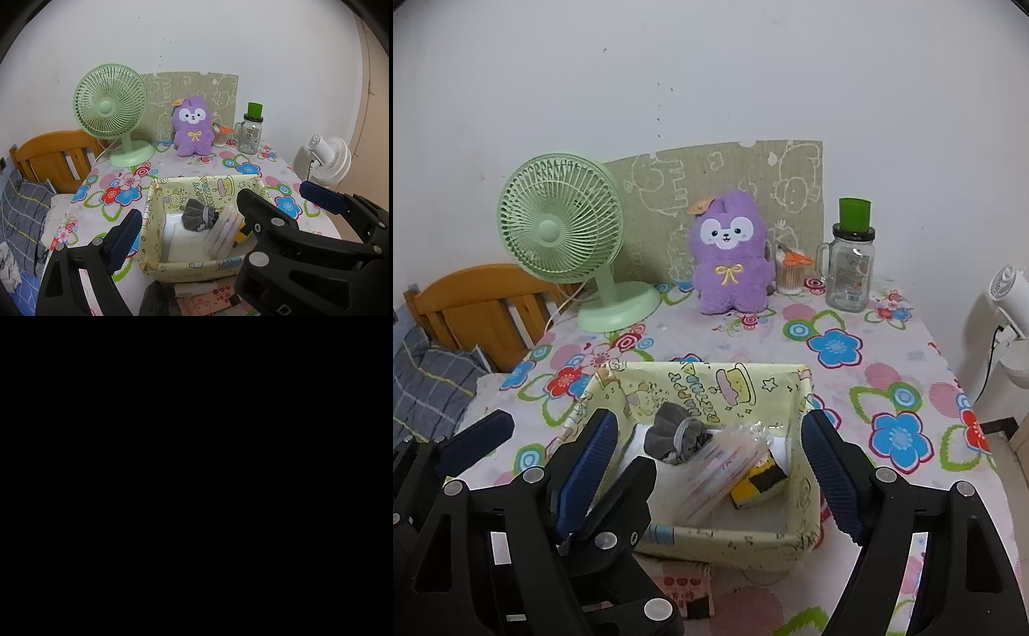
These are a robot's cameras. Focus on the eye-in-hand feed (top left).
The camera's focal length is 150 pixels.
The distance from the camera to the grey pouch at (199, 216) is 23.6cm.
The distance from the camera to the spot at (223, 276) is 17.0cm.
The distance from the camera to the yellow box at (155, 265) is 13.2cm.
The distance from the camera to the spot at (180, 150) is 50.0cm.
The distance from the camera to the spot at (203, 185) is 26.1cm.
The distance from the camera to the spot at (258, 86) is 52.1cm.
